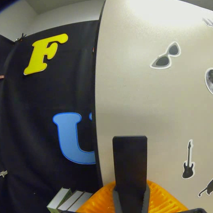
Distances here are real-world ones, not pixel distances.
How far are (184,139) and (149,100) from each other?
0.067 metres

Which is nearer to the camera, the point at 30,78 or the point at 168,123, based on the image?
the point at 168,123

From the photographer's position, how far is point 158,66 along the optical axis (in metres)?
0.140

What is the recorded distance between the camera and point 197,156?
12.2cm

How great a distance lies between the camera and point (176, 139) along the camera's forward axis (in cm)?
12.8

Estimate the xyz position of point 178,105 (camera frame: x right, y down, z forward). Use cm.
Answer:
(8.0, -0.3, 13.1)

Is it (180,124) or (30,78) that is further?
(30,78)

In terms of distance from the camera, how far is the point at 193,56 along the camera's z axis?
0.440 ft

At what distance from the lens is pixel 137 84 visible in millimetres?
141

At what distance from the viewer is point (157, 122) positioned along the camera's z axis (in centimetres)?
13.5

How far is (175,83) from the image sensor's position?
0.441ft

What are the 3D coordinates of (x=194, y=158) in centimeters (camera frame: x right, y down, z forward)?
(10.5, 7.0, 12.2)

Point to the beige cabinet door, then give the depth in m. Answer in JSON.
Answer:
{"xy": [154, 107], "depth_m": 0.137}

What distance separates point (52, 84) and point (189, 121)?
45.0 centimetres

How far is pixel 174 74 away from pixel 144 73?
37 millimetres

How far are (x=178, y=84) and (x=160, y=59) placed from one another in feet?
0.134

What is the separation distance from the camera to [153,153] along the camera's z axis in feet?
0.433
